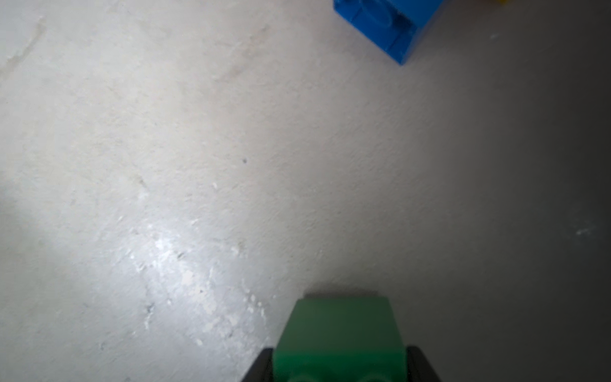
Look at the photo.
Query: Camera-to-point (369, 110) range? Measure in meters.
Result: roughly 0.121 meters
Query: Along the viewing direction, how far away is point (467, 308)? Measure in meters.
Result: roughly 0.119 meters
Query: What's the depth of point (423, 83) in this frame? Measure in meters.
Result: roughly 0.119 meters
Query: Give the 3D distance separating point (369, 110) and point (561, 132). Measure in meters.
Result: roughly 0.070 meters
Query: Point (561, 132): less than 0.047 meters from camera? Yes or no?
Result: no
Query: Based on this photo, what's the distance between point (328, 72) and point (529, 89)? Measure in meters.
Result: roughly 0.073 meters
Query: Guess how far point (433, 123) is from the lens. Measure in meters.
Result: roughly 0.119 meters
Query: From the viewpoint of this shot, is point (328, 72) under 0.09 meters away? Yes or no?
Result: no
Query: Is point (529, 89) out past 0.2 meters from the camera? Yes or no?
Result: no
